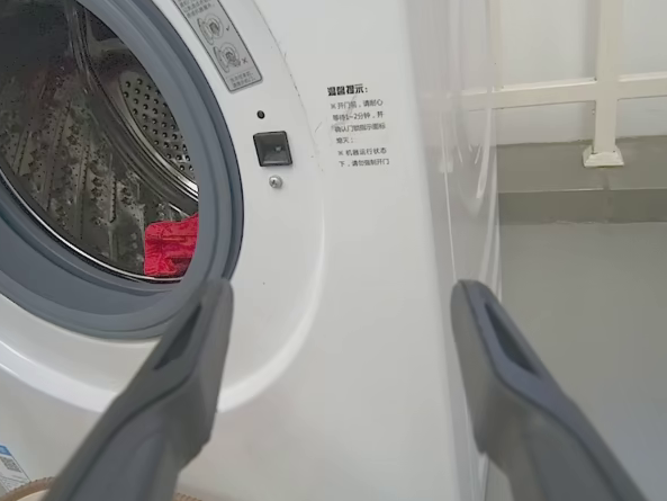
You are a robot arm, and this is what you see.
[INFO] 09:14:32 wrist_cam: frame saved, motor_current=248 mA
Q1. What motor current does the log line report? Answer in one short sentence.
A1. The log line reports a motor current of 248 mA.

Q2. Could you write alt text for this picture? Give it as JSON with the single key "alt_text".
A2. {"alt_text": "Two grey gripper fingers in front of an open white front-loading washing machine with Chinese text printed on its front"}

Q3. How far does the camera sit from the white railing at pixel (605, 85) in m?
A3. 0.974 metres

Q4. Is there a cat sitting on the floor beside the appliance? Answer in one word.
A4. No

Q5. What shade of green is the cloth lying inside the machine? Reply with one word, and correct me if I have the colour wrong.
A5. Red

Q6. What's the spatial distance between the white railing at pixel (605, 85) and the point at (598, 280) in m?
A6. 0.362 metres

